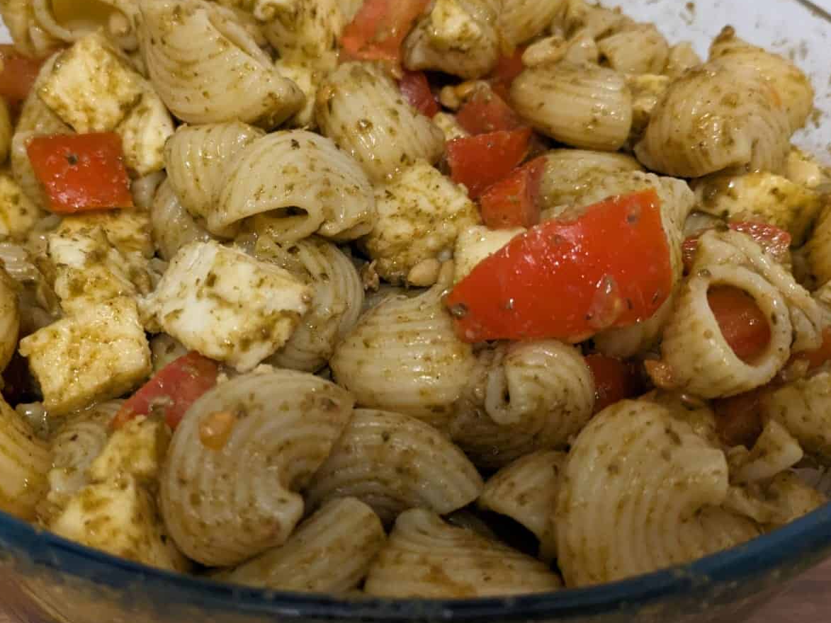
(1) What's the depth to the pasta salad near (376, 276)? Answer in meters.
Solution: Around 0.285 m
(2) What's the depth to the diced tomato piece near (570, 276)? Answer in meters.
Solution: Around 0.249 m
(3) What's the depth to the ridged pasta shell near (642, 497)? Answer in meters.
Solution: Around 0.222 m
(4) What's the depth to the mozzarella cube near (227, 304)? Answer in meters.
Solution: Around 0.251 m
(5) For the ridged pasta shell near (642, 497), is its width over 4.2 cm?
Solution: No
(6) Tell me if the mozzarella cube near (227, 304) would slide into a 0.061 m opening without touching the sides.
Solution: Yes
